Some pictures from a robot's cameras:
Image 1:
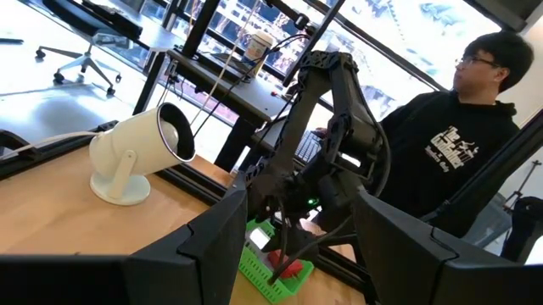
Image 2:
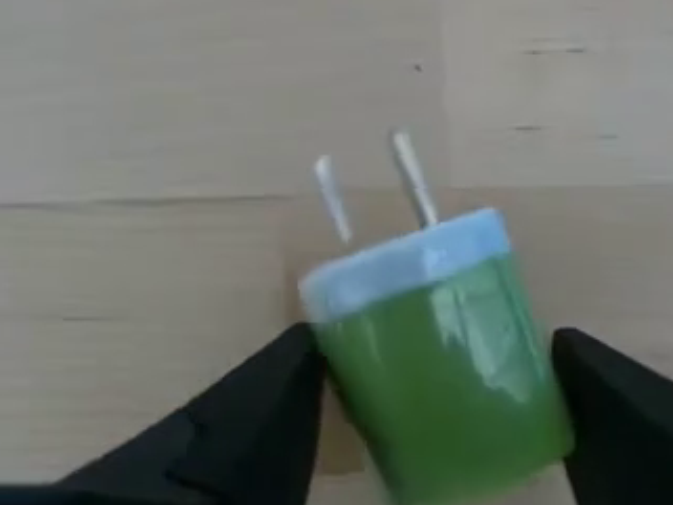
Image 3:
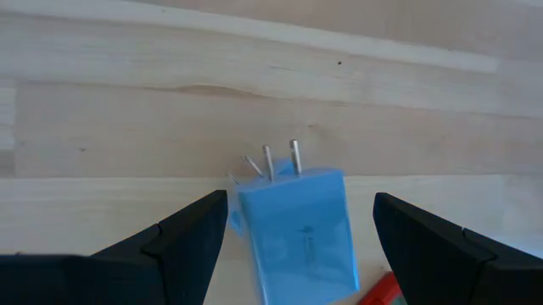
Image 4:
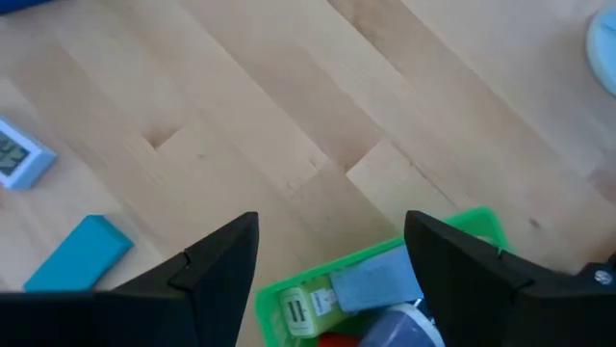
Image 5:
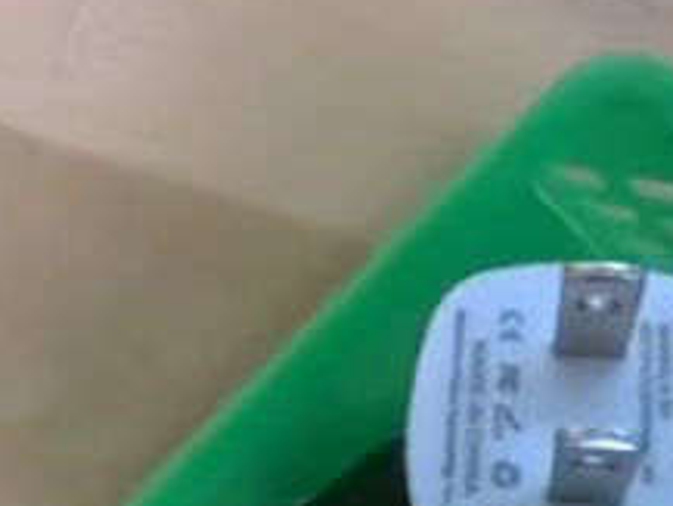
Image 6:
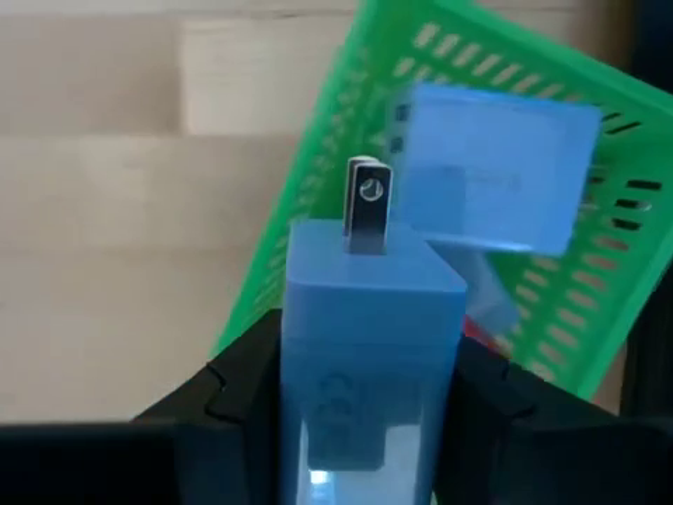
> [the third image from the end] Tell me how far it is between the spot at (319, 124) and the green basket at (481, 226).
Estimated: 0.135 meters.
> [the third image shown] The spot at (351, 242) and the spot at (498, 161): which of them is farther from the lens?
It would be the spot at (498, 161).
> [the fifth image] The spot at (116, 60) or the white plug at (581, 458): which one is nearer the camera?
The white plug at (581, 458), by the look of it.
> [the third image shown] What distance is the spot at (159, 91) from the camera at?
Close to 0.148 meters.
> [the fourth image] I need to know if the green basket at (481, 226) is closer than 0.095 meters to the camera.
No.
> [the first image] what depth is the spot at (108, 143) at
The depth is 0.454 meters.
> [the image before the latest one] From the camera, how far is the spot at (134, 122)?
Somewhere near 0.149 meters.
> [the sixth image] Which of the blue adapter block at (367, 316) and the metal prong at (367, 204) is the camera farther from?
The farther one is the metal prong.
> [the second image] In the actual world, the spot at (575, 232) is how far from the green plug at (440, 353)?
I get 0.039 meters.
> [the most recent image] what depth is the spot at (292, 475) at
Close to 0.078 meters.
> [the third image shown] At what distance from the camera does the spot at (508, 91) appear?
0.221 meters.
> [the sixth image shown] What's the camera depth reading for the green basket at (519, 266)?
About 0.184 meters.
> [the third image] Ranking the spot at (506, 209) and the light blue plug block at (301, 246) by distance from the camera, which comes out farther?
That's the spot at (506, 209).
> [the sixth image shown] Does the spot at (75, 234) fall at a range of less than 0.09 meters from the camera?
No.
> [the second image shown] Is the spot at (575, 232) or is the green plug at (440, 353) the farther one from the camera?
The more distant is the spot at (575, 232).
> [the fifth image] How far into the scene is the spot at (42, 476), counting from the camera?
Depth: 0.162 meters.
